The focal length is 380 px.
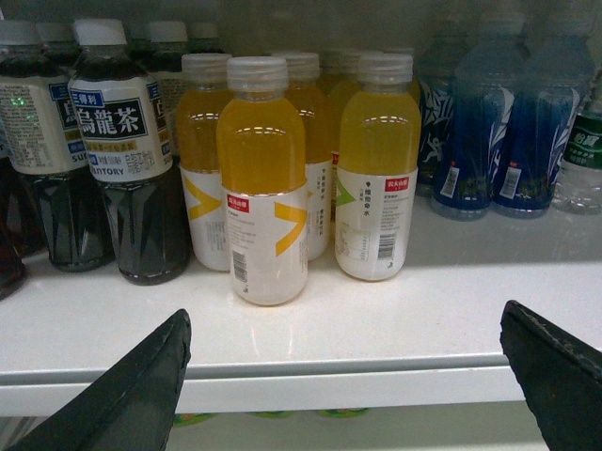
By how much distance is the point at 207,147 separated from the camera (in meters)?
0.292

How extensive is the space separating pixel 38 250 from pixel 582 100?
1.948 ft

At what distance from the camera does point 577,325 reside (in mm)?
294

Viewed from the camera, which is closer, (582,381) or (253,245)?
(582,381)

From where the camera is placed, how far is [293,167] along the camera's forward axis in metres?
0.263

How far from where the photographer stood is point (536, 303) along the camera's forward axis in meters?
0.318

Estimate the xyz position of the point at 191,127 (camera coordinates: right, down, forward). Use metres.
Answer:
(-0.089, -0.082, 0.288)

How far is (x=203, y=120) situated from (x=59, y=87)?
0.376 ft

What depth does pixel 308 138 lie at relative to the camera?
303 mm

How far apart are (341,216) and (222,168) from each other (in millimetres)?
110

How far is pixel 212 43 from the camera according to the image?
0.420 metres

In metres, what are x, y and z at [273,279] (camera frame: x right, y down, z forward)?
(-0.027, 0.036, 0.294)

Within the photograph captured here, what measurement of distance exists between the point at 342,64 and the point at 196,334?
0.269 metres

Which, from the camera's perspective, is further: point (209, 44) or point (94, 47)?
point (209, 44)

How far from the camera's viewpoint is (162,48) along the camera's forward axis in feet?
1.065

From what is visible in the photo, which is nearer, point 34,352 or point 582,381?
point 582,381

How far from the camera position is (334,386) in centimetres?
26.3
